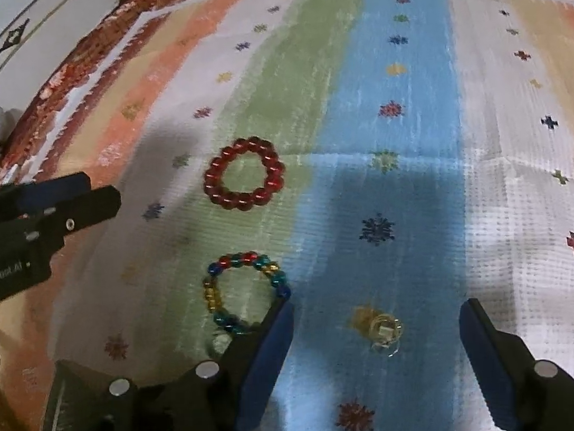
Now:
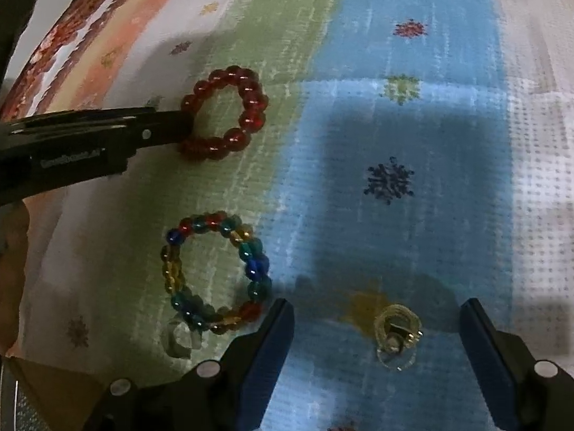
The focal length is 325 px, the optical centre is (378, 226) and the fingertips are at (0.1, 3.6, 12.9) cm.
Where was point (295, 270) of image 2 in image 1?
[312, 293]
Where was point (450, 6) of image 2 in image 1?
[422, 87]
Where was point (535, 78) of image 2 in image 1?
[485, 147]
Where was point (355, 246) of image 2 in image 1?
[355, 275]
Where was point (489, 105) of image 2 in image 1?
[449, 172]
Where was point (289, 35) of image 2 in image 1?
[296, 112]
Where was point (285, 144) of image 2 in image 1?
[300, 202]
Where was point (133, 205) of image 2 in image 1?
[175, 244]
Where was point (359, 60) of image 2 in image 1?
[353, 137]
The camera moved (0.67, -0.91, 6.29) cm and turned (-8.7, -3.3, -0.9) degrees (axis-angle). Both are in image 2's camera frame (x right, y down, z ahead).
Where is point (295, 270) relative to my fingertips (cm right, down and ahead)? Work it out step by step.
In image 1: (312, 293)
Lens distortion: small
Corrected for the turn = (312, 293) rotated by (8.7, 3.3, 0.9) degrees = (332, 241)
Shift in x = 332 − 295 = 37 px
Pixels from centre = 332 − 378 = -46 px
Depth = (focal length × move right − pixels from centre × move ahead) ÷ shift = (325 × 0.67 − (-46) × 6.29) ÷ 37 = (217.75 − (-289.34)) ÷ 37 = 507.09 ÷ 37 = 13.7 cm
Right of the camera = (x − centre x) × depth ÷ focal length = (295 − 378) × 13.7 ÷ 325 = -3.5 cm
Down from the camera = (y − centre y) × depth ÷ focal length = (270 − 226) × 13.7 ÷ 325 = 1.9 cm
Offset = (right, down, depth) − fingertips = (-3.5, 1.9, 13.7) − (0.1, 3.6, 12.9) = (-3.6, -1.7, 0.8) cm
Between the fingers? maybe
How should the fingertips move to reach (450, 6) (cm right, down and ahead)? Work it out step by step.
In image 1: (422, 87)
Lens distortion: too large to triangulate
Depth ≈ 19.0 cm
Right of the camera ≈ 5.2 cm
Down from the camera ≈ -15.7 cm
Offset = (right, down, depth) − fingertips = (5.2, -15.7, 19.0) − (0.1, 3.6, 12.9) = (5.1, -19.3, 6.1) cm
Between the fingers? no
